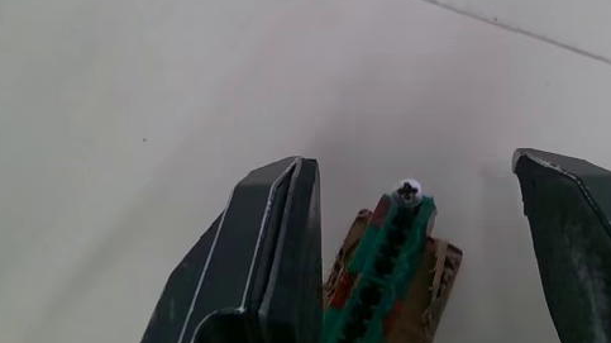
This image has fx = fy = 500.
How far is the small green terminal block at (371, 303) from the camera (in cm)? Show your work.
Actual size: about 1.2 cm
Endpoints: (336, 289), (394, 313)
Size in pixels = sqrt((394 - 336)^2 + (313 - 289)^2) = 63 px
Distance = focal length * actual size / size in pixels = 500 * 1.2 / 63 = 9.5 cm
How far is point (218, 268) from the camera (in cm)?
6.2
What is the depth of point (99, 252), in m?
0.12
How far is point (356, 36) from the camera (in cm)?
14.9
